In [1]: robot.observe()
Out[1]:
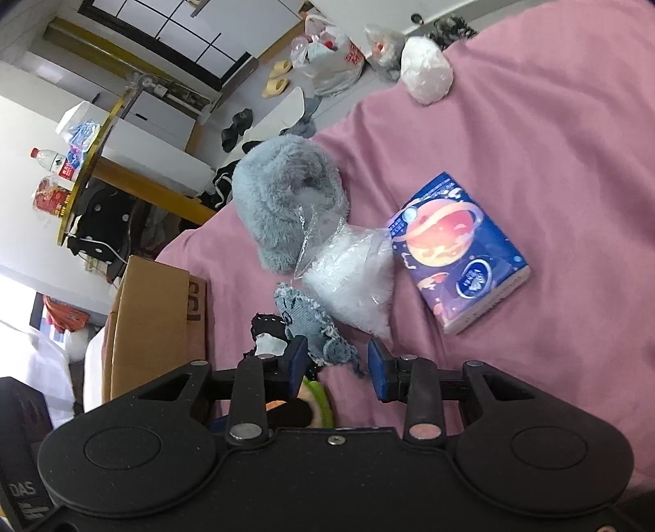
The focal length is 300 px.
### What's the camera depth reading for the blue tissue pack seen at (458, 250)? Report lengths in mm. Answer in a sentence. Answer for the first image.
Looking through the camera, the blue tissue pack seen at (458, 250) is about 140 mm away.

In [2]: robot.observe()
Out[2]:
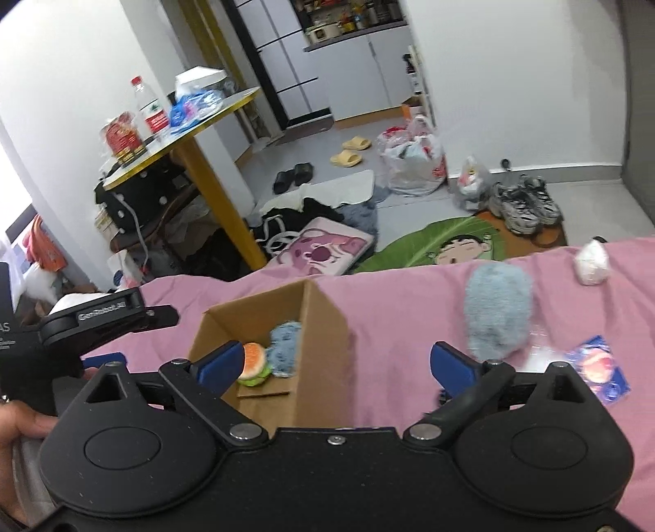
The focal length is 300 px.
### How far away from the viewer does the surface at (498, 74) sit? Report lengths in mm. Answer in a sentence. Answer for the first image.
Seen from the camera, the surface at (498, 74) lies at a depth of 151 mm.

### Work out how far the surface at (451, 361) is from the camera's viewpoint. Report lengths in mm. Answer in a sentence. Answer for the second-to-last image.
The camera is separated from the surface at (451, 361) by 143 mm.

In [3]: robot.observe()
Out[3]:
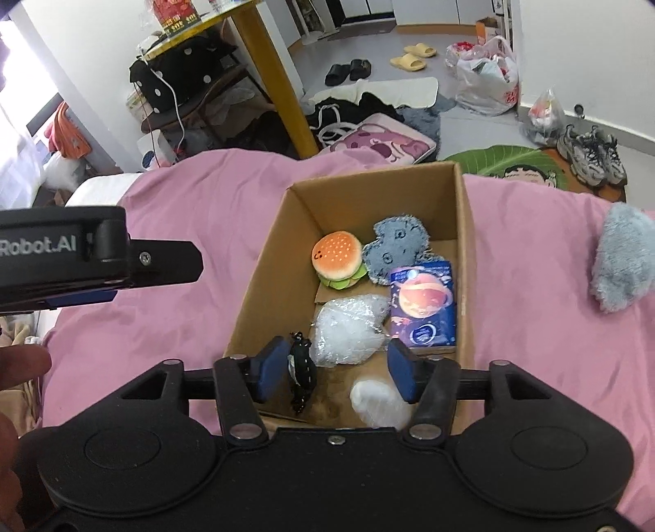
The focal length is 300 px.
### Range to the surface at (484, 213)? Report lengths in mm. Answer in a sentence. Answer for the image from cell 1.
The surface at (484, 213) has a depth from the camera of 139 mm.

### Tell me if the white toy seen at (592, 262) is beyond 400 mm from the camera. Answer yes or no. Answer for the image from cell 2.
no

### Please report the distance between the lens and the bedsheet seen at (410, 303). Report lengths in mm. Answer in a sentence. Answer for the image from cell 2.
From where the picture was taken, the bedsheet seen at (410, 303) is about 367 mm away.

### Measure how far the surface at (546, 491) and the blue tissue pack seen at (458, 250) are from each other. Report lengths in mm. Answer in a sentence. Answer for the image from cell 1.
The 3D distance between the surface at (546, 491) and the blue tissue pack seen at (458, 250) comes to 119 mm.

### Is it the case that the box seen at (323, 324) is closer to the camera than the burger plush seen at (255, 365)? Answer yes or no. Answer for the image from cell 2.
yes

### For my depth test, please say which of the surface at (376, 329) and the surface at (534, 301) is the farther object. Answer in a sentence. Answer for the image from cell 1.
Between the surface at (376, 329) and the surface at (534, 301), the greater distance from the camera belongs to the surface at (376, 329).

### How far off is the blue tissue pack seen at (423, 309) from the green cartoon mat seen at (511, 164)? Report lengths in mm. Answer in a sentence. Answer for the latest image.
Measured in 3D, the distance from the green cartoon mat seen at (511, 164) to the blue tissue pack seen at (423, 309) is 940 mm.

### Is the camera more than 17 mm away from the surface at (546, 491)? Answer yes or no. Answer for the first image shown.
yes

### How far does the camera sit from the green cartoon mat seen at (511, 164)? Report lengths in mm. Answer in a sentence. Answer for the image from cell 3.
The estimated depth of the green cartoon mat seen at (511, 164) from the camera is 889 mm.

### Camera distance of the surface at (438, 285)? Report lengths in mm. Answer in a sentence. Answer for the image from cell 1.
The camera depth at the surface at (438, 285) is 142 mm.

